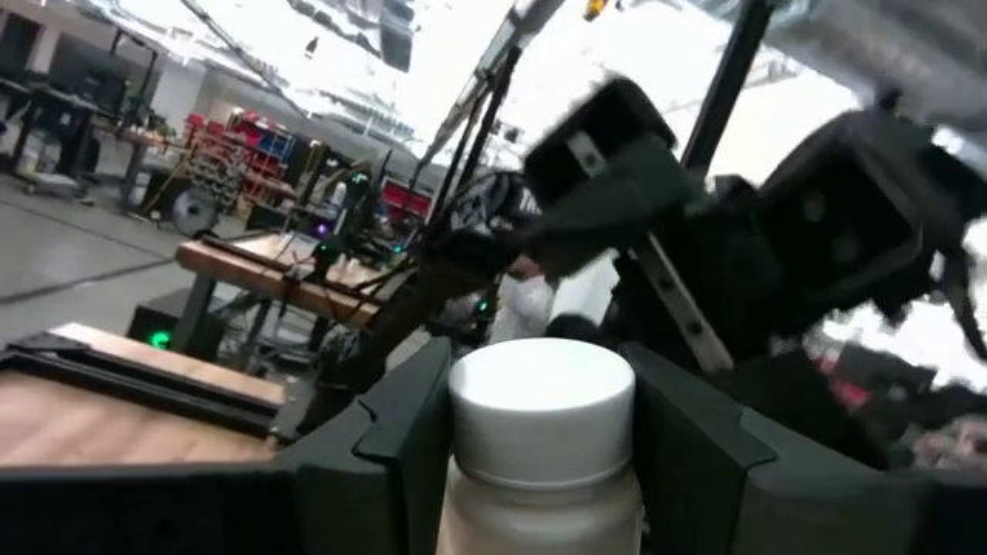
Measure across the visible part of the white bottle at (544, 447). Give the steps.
Physical size ≈ 3.1 cm
Edge pixels: (454, 447), (629, 447)
Size in pixels = 629 - 454 = 175 px
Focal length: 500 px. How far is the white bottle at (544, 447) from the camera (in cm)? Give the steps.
Depth = focal length * physical size / size in pixels = 500 * 3.1 / 175 = 8.9 cm
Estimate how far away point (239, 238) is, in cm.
202.1
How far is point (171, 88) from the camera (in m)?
5.114
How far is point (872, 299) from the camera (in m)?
0.171
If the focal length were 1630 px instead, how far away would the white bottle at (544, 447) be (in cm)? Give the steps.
Depth = focal length * physical size / size in pixels = 1630 * 3.1 / 175 = 28.9 cm
